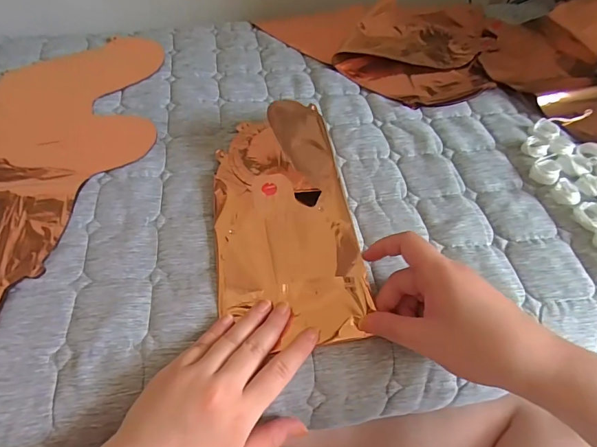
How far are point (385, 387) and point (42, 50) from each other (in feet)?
2.184

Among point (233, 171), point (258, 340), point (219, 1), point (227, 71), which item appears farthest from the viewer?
point (219, 1)

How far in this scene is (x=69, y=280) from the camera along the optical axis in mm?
346

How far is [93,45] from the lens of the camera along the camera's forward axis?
1.962 feet

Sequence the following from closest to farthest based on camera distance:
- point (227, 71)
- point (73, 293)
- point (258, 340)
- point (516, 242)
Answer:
point (258, 340) < point (73, 293) < point (516, 242) < point (227, 71)

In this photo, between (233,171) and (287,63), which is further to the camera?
(287,63)

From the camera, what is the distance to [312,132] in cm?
43.3

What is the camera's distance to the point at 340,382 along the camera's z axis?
1.024ft

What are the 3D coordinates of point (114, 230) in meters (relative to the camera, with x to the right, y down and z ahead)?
(-0.183, 0.007, 0.382)

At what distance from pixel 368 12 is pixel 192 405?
2.023ft

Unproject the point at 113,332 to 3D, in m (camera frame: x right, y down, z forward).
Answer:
(-0.151, 0.089, 0.314)

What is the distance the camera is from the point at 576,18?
593 millimetres

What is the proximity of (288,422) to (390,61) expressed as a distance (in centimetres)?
49.3

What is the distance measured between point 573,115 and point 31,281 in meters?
0.634

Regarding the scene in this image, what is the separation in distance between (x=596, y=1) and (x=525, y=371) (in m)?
0.623

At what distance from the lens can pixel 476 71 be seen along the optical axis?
0.545 m

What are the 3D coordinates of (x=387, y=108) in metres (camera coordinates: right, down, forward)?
(0.115, -0.149, 0.501)

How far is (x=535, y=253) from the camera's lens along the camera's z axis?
1.202 feet

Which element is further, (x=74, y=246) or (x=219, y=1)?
(x=219, y=1)

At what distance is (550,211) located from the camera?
0.398 meters

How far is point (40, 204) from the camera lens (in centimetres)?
39.0

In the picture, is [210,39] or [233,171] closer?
[233,171]

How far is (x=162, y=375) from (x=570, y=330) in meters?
0.338
